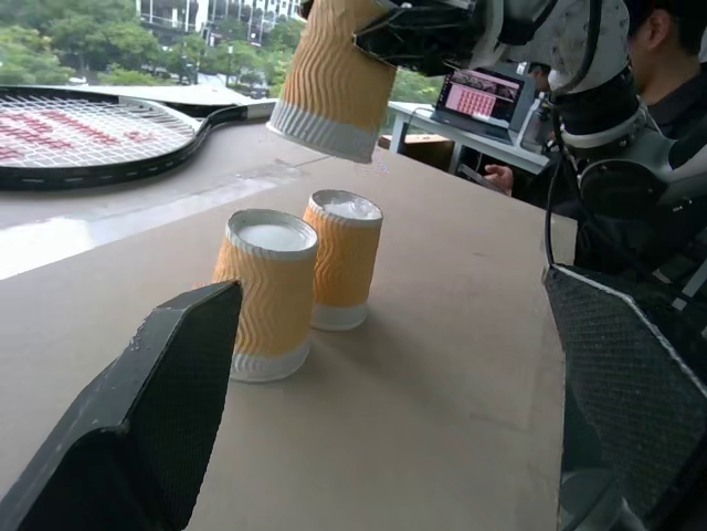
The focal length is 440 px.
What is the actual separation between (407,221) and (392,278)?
0.15 metres

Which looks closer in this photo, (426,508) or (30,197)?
(426,508)

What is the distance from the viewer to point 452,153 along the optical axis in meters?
1.22

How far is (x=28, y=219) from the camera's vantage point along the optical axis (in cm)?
32.7

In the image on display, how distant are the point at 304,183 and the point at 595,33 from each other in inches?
13.77

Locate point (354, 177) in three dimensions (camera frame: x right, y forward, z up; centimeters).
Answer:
(0.0, 62.8, 12.8)

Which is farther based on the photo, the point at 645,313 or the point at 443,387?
the point at 443,387

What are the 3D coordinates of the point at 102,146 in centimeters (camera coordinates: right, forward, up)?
(-26.3, 45.3, 12.6)

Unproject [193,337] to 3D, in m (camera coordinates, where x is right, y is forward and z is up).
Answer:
(-0.027, 0.075, -0.012)

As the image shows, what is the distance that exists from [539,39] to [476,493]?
0.952ft

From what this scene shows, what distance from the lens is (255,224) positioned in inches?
10.25

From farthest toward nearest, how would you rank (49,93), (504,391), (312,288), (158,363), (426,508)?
(49,93)
(504,391)
(312,288)
(426,508)
(158,363)

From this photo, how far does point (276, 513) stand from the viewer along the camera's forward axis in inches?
7.38

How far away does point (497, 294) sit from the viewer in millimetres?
428

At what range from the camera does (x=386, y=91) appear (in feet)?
0.99

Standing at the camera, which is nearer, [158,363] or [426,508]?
[158,363]

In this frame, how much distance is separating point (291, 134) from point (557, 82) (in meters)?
0.20

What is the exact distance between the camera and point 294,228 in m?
0.27

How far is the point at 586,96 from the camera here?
33.1 cm

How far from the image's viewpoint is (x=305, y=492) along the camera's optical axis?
7.88 inches

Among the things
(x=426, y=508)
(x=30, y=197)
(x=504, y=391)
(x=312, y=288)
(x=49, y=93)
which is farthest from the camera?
(x=49, y=93)

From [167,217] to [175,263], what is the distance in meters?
0.08

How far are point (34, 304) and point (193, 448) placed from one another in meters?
0.24
